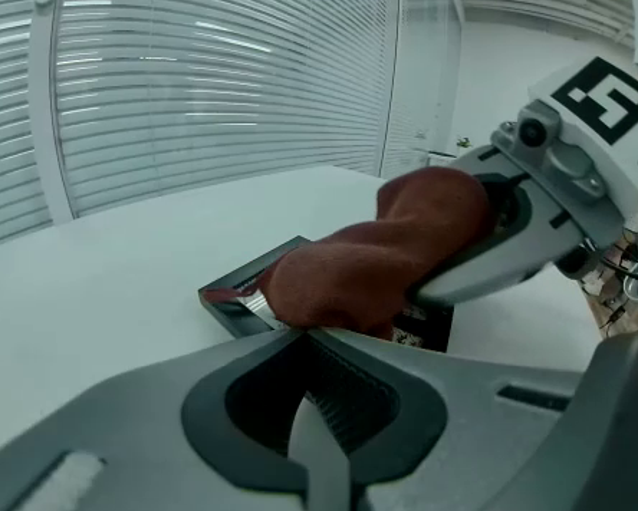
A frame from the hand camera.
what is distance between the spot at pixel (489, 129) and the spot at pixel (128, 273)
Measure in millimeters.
3349 mm

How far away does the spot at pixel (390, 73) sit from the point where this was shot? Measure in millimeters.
720 mm

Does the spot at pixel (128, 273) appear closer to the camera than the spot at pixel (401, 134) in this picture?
Yep

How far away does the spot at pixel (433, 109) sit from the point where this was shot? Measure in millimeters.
1373 mm

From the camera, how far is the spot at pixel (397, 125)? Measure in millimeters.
958 mm

